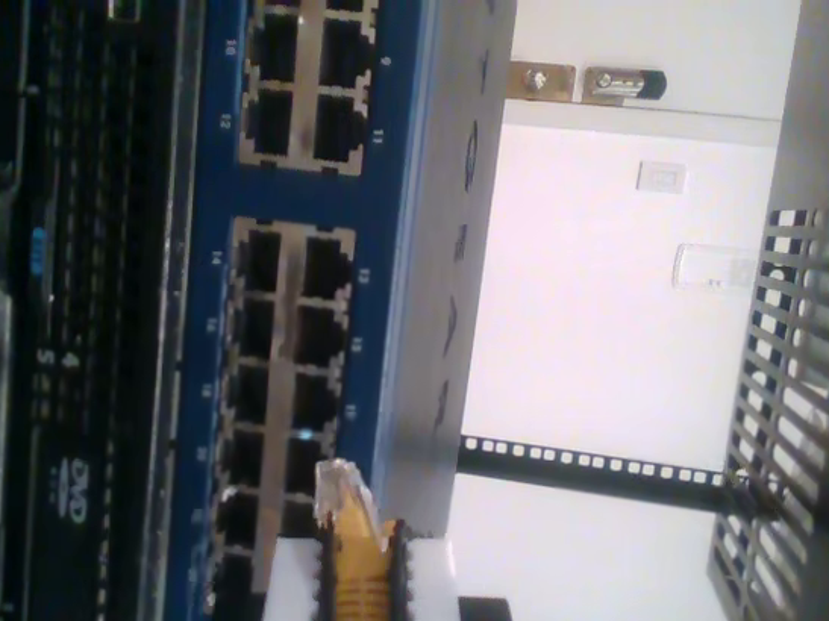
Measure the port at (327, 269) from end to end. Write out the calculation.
Actual span ≈ 1.2 cm
Opposite edges: (326, 299), (330, 239)
Apparent span = √((330 − 326)² + (299 − 239)²) = 60 px
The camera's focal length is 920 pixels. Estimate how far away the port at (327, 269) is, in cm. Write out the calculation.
Distance = focal length × actual span / apparent span = 920 × 1.2 / 60 = 18.4 cm
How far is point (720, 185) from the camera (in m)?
3.064
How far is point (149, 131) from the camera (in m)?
0.180
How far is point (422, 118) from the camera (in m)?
0.184
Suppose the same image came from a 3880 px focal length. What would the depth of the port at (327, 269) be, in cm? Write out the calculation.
Distance = focal length × actual span / apparent span = 3880 × 1.2 / 60 = 77.6 cm
